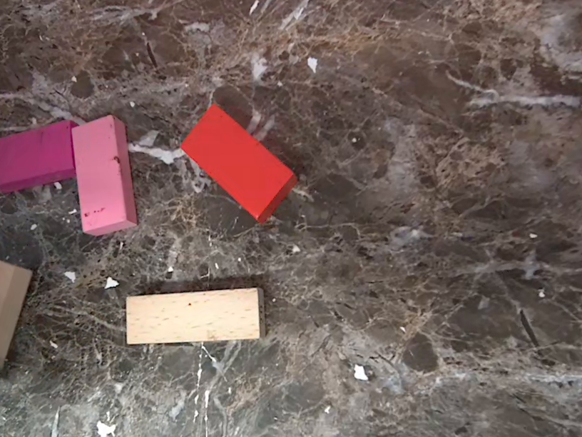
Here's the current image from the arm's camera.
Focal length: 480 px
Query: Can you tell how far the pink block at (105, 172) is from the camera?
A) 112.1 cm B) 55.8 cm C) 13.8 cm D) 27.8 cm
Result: D)
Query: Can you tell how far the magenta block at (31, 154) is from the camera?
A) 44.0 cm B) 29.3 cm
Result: B)
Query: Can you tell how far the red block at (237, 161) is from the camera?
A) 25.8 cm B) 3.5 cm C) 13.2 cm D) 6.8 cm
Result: A)
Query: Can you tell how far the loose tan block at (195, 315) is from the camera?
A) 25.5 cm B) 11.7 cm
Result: A)
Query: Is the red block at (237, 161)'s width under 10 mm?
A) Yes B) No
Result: B)
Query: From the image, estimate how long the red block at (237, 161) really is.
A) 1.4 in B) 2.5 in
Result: B)
